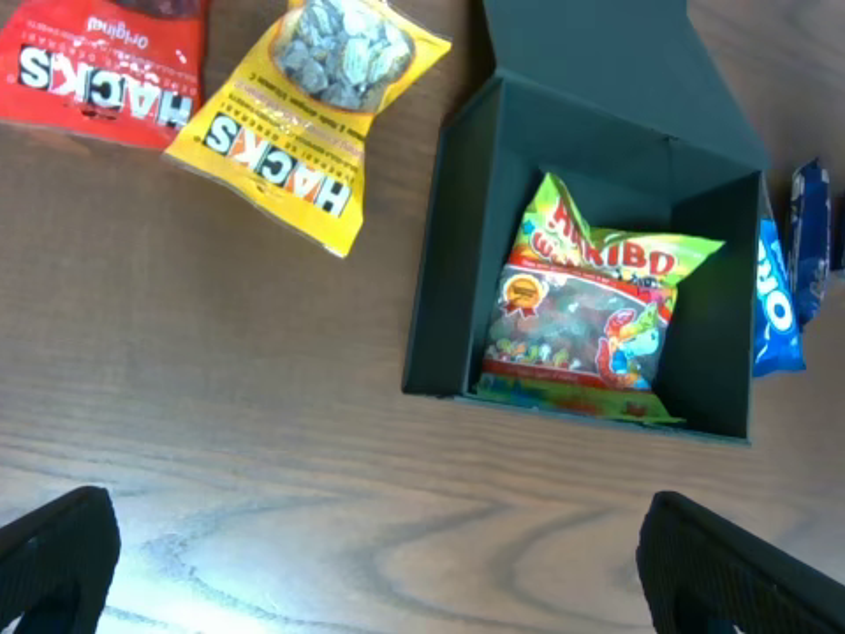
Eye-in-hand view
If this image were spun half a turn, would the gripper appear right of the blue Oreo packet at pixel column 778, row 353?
Yes.

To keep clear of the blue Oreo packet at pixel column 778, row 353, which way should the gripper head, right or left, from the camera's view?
Left.

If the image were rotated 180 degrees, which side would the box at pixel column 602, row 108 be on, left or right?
Left.

